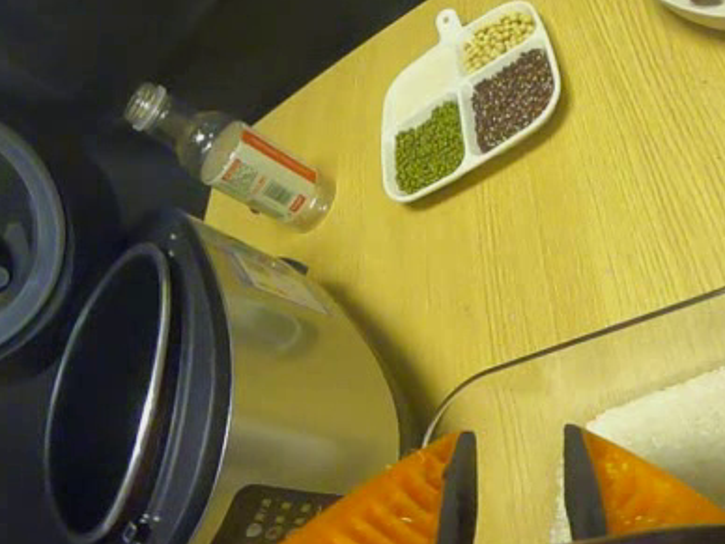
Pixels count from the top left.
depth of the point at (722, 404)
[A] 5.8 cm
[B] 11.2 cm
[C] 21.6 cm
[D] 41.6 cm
C
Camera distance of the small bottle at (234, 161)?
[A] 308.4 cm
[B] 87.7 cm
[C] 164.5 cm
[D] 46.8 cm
D
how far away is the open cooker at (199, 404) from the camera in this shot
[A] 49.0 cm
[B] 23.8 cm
B
